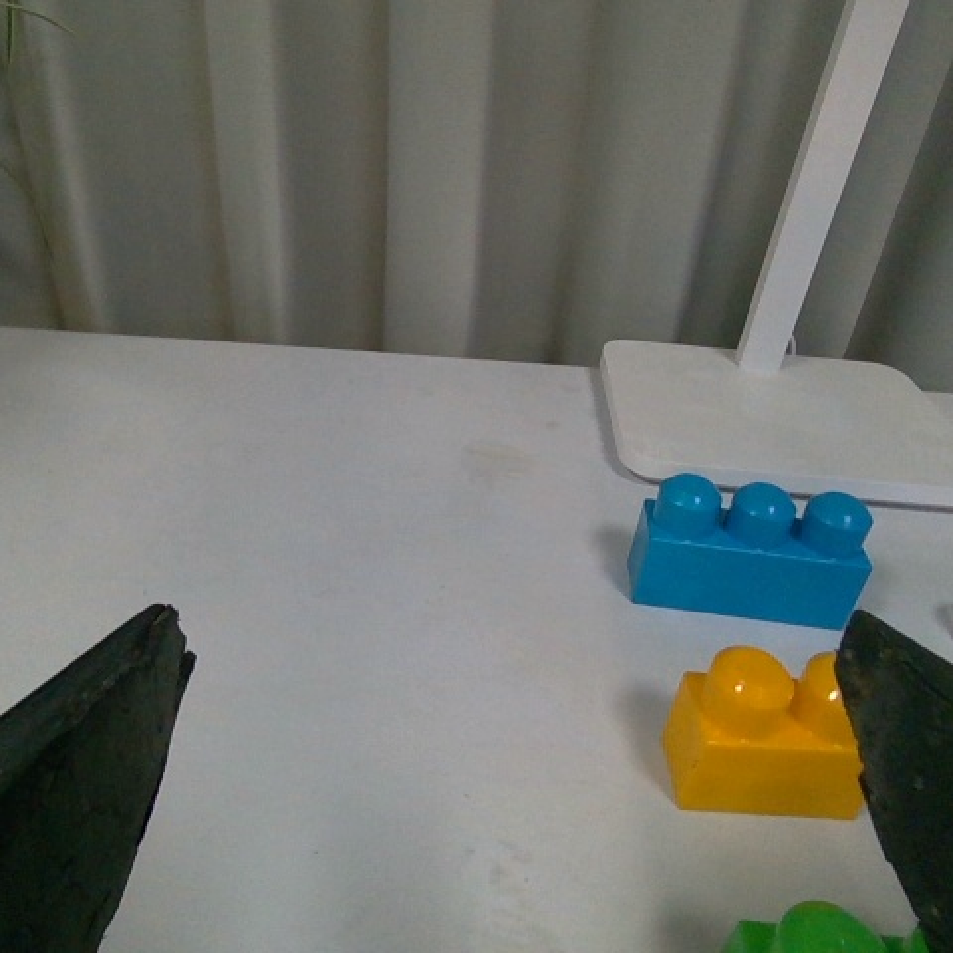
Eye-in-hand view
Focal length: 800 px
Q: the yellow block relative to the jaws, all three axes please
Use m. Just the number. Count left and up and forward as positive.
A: (-0.096, -0.132, +0.100)
